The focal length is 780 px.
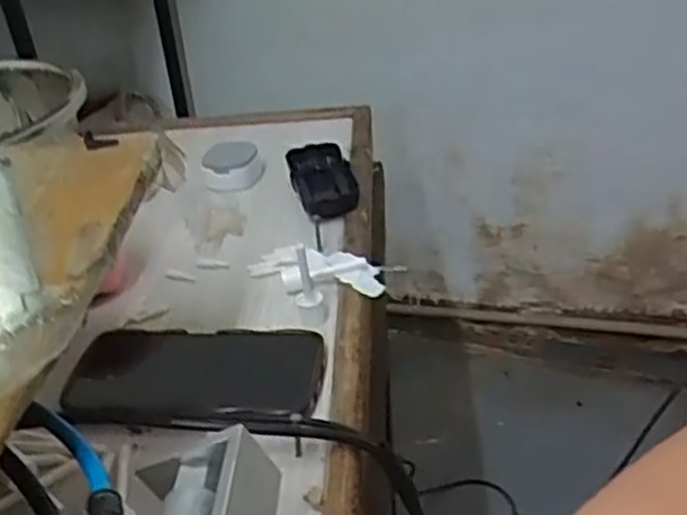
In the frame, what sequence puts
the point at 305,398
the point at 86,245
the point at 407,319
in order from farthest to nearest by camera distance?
1. the point at 407,319
2. the point at 305,398
3. the point at 86,245

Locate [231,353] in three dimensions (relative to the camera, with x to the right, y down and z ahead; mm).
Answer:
(-79, 67, 541)

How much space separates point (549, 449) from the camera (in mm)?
1401

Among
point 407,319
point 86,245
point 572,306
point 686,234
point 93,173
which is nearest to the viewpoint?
point 86,245

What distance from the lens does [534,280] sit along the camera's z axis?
1550 mm

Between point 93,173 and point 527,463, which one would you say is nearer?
point 93,173

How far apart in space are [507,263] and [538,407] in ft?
0.95

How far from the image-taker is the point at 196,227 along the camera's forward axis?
2.244 ft

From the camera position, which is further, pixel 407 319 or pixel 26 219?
pixel 407 319

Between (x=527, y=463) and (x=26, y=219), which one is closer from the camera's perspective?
(x=26, y=219)

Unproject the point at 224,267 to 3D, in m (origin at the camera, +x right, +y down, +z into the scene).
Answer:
(-0.100, 0.008, 0.648)

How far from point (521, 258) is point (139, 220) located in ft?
3.46

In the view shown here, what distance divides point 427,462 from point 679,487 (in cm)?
113.3

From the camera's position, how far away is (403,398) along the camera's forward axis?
1511 millimetres

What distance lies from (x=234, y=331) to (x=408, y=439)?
0.98m

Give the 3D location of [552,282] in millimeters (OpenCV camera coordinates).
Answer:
(405, 49, 1532)

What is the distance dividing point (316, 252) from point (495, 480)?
0.89 m

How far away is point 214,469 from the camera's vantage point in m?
0.35

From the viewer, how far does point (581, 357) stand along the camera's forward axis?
158.8 cm

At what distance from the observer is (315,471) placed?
44.7cm

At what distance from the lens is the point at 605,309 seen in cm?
151.6

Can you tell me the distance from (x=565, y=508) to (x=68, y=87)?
3.494 feet

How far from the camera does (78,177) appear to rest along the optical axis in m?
0.45
